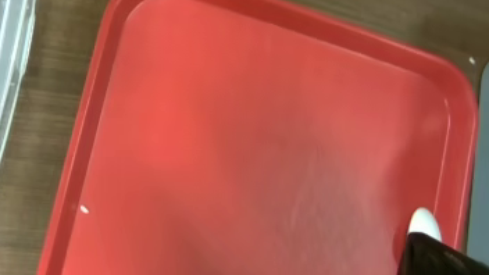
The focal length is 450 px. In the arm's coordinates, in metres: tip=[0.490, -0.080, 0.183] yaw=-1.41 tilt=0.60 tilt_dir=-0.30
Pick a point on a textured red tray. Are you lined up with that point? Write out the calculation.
Textured red tray: at (277, 128)
Spot straight below the gripper: (92, 173)
Gap right in the image ≈ 0.125 m
Gap up in the image ≈ 0.028 m
Image right, in the arm's axes = (cos(yaw), sin(yaw)) = (cos(-1.41), sin(-1.41)) = (0.160, -0.987)
Image up, in the arm's axes = (-sin(yaw), cos(yaw)) = (0.987, 0.160)
Move = gap right × image right + gap up × image up = 0.125 × (0.160, -0.987) + 0.028 × (0.987, 0.160) = (0.048, -0.119) m
Goal = tip + move = (0.490, -0.080) + (0.048, -0.119) = (0.538, -0.199) m
Distance to move = √(0.048² + (-0.119)²) = 0.128 m
Lined up (within 0.02 m)? 0.128 ≥ 0.02, so no
